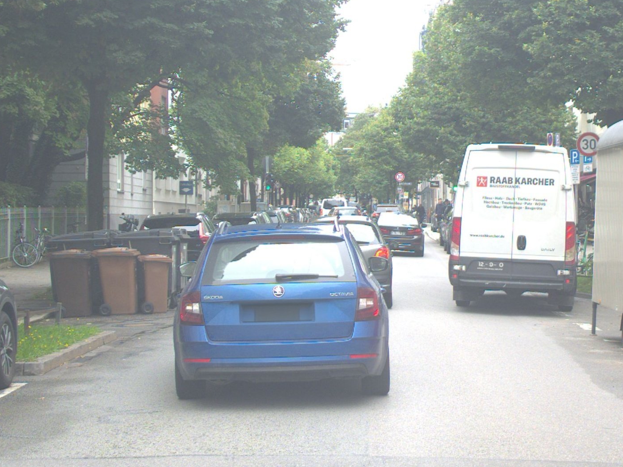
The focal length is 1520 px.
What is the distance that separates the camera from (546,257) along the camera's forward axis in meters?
23.6

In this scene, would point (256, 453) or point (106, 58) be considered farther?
point (106, 58)

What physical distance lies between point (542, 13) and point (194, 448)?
20611 millimetres

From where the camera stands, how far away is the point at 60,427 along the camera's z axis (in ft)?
36.8

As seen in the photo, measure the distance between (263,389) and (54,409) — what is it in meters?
1.81

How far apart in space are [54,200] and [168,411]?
35.6 m

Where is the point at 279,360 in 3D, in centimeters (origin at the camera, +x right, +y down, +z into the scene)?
(-24, 94, 1134)

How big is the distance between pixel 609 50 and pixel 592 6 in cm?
89

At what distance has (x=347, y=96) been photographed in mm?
67573

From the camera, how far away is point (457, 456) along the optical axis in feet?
31.7

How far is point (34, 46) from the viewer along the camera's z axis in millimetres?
25870

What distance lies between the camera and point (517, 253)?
23.6 m

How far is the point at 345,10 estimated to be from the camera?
29.3 meters

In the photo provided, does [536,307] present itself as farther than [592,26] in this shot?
No

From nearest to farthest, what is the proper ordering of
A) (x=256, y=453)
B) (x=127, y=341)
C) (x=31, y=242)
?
(x=256, y=453) < (x=127, y=341) < (x=31, y=242)

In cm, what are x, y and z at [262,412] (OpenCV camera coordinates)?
(-38, 136, 1167)

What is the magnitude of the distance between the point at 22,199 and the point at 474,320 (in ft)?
73.1

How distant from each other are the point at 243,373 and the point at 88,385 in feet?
9.28

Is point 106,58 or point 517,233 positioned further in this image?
point 106,58

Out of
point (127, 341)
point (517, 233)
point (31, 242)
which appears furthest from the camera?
point (31, 242)

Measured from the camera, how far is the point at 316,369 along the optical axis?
37.2 feet

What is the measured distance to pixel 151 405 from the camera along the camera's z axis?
12.3 metres

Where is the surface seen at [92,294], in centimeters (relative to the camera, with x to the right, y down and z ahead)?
(-347, 96, 2418)
